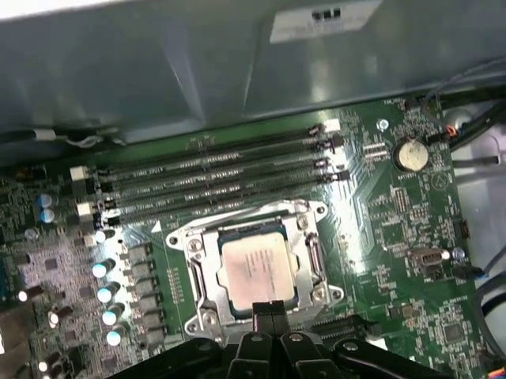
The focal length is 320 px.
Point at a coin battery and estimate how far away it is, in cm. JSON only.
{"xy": [411, 154], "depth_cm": 20.0}
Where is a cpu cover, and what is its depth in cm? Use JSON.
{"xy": [207, 272], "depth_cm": 19.0}
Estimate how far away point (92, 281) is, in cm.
19.0
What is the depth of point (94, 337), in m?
0.190
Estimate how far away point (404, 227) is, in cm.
20.6
